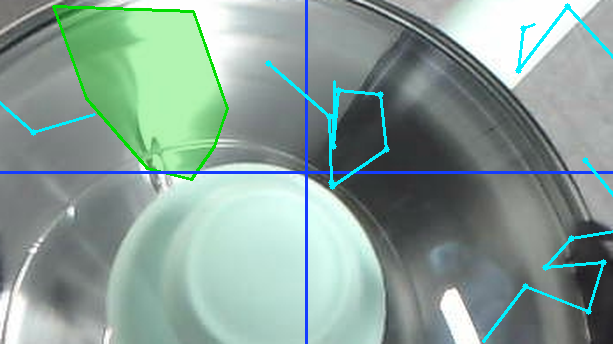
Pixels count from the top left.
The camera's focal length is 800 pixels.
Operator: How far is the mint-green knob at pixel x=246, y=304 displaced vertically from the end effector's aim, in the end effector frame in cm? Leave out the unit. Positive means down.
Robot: 0.5
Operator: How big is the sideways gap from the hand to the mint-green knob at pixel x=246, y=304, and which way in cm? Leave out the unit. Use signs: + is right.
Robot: -0.7
